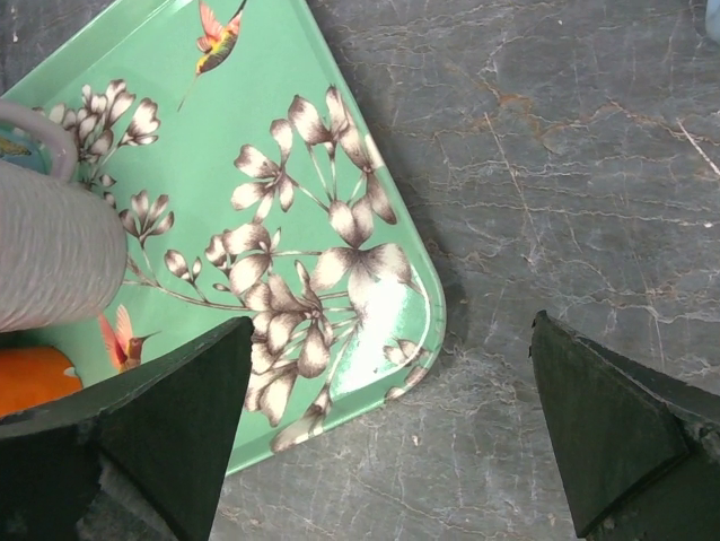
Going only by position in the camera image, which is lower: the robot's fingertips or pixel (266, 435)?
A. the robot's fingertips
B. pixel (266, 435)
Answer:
B
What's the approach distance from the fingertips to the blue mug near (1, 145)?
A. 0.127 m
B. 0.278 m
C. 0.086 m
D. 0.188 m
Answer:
D
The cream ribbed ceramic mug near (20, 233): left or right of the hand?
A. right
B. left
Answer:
B
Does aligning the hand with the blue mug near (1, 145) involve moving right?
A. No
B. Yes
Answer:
A
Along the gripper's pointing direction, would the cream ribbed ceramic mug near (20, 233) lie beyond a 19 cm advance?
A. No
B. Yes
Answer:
A
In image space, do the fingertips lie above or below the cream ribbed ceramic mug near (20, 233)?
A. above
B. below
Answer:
B
